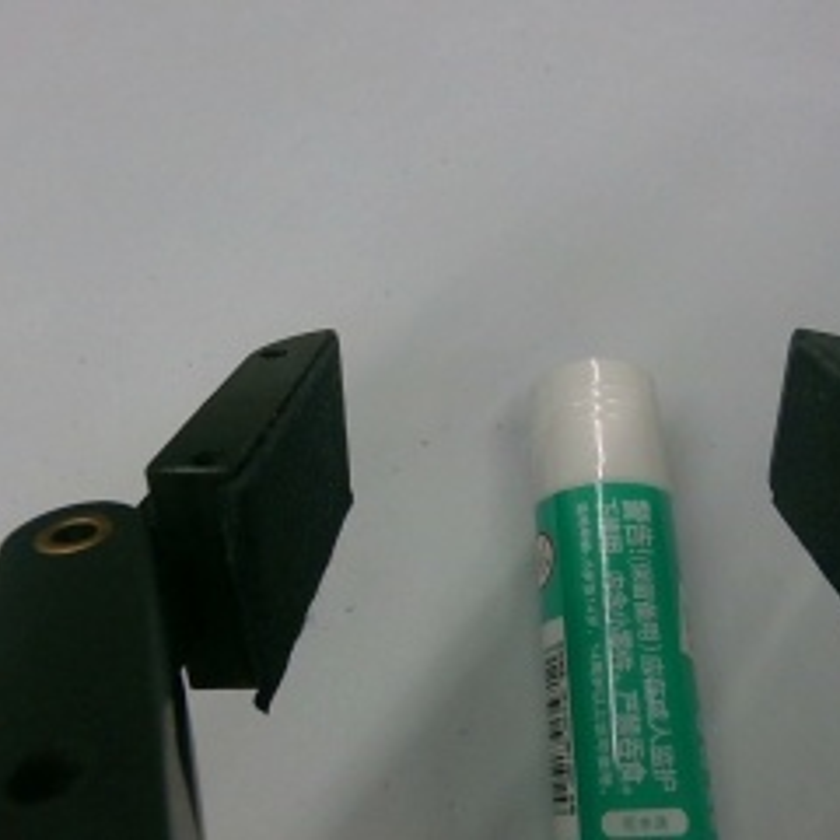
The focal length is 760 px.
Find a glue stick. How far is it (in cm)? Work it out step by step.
Location: (607, 631)
Opposite edges: (545, 611), (677, 597)
Size in pixels = sqrt((677 - 545)^2 + (611 - 597)^2) = 133 px
True size ≈ 2.2 cm
Depth = focal length * true size / size in pixels = 760 * 2.2 / 133 = 12.6 cm
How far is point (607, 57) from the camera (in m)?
0.23
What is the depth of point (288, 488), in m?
0.08
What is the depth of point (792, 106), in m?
0.22
